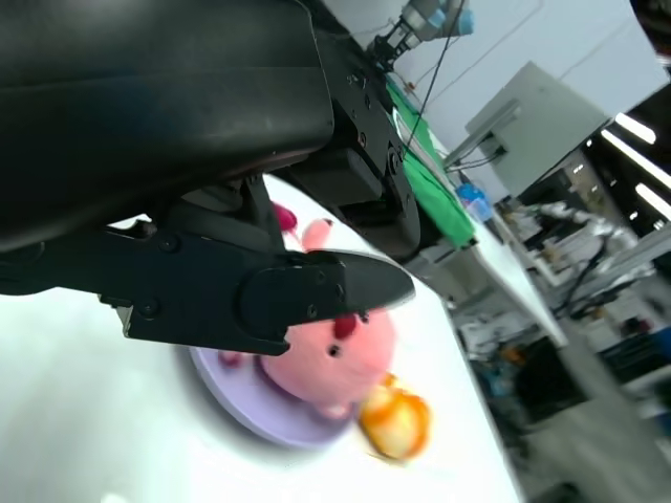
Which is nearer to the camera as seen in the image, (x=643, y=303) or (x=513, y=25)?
(x=513, y=25)

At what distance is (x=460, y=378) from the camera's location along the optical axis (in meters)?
0.723

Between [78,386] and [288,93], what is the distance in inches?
9.92

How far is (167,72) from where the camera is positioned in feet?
0.205

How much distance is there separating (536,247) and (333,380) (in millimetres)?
2845

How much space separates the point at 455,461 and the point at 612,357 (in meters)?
5.252

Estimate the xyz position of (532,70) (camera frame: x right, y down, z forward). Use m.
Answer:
(0.701, -0.666, 1.515)

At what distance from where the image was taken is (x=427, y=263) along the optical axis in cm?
116.4

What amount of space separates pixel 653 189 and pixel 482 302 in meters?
4.093

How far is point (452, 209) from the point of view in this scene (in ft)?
3.451

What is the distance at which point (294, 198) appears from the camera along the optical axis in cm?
65.2

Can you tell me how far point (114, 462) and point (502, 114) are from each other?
1.583m

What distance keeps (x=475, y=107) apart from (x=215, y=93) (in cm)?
218.1

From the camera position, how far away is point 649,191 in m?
4.328

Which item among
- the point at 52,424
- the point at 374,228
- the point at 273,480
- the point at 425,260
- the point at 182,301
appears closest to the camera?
the point at 182,301

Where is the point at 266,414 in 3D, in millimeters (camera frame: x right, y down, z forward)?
(-60, 131, 332)

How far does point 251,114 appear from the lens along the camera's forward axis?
0.250 ft

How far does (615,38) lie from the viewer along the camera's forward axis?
1.819 meters

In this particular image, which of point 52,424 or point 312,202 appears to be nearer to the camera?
point 52,424

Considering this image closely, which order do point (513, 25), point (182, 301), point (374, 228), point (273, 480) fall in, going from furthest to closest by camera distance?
point (513, 25) → point (273, 480) → point (374, 228) → point (182, 301)

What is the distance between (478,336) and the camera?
2.675m

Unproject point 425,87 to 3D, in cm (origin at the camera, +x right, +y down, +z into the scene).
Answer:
(38.5, -75.4, 189.9)

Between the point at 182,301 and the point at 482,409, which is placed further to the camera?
the point at 482,409
